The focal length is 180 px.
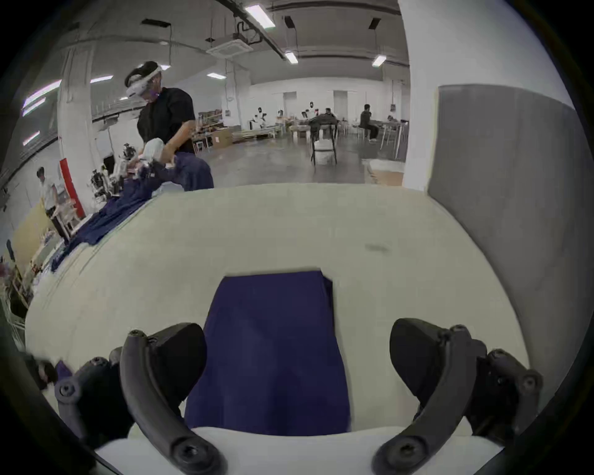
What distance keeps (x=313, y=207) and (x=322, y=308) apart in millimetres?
272

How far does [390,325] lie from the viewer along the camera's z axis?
17.3cm

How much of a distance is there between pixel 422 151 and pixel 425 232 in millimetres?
653

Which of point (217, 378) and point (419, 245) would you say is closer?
point (217, 378)

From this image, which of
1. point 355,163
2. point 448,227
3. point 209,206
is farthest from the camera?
point 355,163

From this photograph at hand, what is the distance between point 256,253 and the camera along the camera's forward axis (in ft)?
0.956

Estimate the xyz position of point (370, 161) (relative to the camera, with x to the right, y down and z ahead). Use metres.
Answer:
(1.232, -1.295, 2.632)

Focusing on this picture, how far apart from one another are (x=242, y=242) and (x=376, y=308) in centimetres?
24.9

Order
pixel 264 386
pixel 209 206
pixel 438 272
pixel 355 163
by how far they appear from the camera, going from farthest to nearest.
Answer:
pixel 355 163
pixel 209 206
pixel 438 272
pixel 264 386

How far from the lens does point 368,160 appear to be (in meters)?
2.644

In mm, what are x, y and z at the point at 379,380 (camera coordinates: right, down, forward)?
(82, 142, 125)

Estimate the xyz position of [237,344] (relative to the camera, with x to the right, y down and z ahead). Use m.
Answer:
(-0.060, 0.107, 0.149)

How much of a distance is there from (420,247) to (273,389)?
1.034 feet

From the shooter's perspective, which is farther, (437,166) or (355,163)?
(355,163)

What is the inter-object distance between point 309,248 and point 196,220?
30.5 cm

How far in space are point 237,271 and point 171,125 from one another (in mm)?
1089

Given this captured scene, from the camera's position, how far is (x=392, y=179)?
1.875 metres

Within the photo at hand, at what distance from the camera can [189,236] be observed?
0.347 m

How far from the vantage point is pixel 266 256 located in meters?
0.284

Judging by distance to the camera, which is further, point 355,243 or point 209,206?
point 209,206

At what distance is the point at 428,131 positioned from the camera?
56.7cm

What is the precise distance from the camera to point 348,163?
2577 millimetres

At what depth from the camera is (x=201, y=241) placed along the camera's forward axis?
0.329 m
